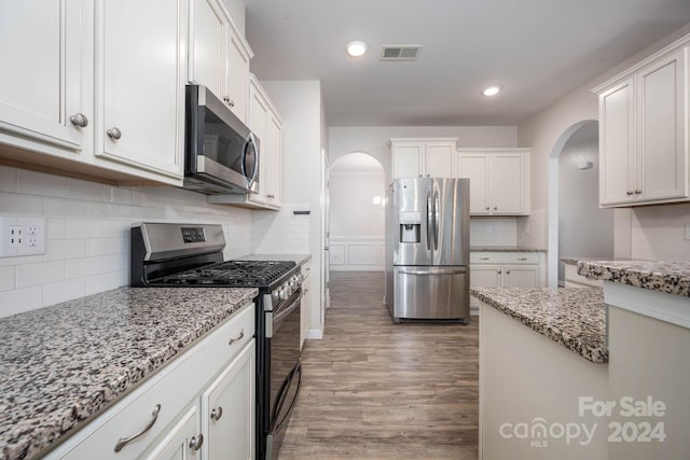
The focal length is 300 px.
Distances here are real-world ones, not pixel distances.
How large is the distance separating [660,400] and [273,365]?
3.99ft

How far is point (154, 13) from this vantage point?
1.02 metres

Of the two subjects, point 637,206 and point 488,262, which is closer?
point 637,206

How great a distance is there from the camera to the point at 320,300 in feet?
10.3

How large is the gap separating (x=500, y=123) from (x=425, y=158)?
1392 mm

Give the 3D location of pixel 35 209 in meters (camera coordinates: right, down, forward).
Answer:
(-0.94, -0.06, 0.91)

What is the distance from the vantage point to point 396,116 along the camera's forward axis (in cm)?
409

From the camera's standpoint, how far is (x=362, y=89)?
3.32 meters

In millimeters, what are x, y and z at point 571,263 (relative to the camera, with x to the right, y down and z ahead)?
(2076, 306, 2746)

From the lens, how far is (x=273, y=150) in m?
2.61

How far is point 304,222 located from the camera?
3041mm

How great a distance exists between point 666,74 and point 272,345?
9.81ft

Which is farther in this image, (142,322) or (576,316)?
(576,316)

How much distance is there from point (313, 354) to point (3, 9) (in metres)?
2.60

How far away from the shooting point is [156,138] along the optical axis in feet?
3.42

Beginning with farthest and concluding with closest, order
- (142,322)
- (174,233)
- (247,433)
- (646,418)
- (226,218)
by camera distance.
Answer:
(226,218) > (174,233) > (247,433) > (142,322) > (646,418)

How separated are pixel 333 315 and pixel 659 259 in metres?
3.18

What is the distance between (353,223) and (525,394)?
7268 mm

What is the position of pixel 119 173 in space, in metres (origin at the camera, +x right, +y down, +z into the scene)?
(-0.74, -0.18, 0.99)

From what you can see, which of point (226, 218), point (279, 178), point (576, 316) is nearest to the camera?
point (576, 316)

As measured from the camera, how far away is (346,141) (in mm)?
4473

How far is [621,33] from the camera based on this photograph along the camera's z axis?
2.37 meters
